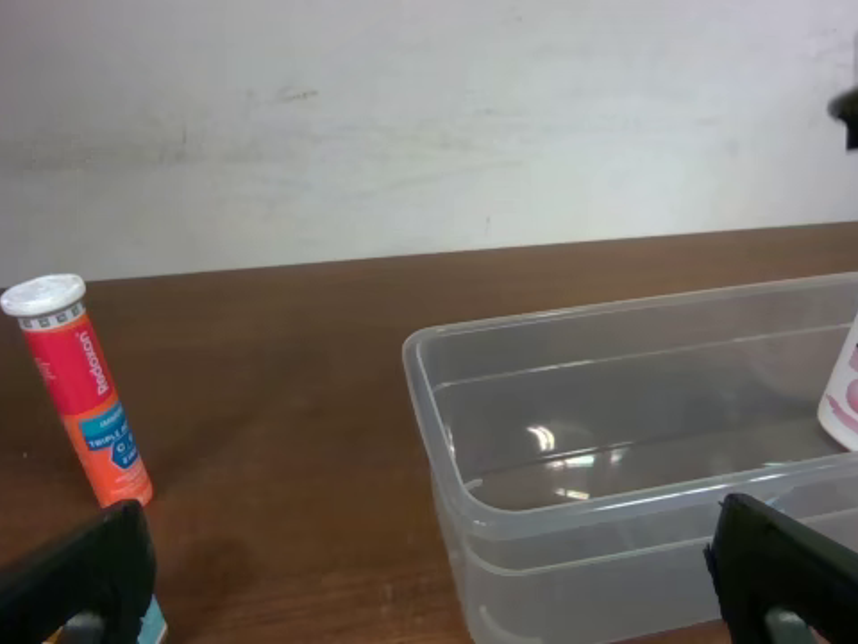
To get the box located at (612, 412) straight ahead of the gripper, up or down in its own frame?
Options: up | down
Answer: down
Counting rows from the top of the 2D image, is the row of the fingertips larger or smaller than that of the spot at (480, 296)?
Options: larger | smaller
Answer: larger
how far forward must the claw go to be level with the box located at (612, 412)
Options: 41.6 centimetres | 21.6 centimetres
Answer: 21.6 centimetres
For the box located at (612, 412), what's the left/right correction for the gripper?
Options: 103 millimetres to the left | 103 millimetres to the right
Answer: 103 millimetres to the right
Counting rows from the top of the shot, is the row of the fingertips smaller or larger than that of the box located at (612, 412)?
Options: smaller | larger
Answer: larger
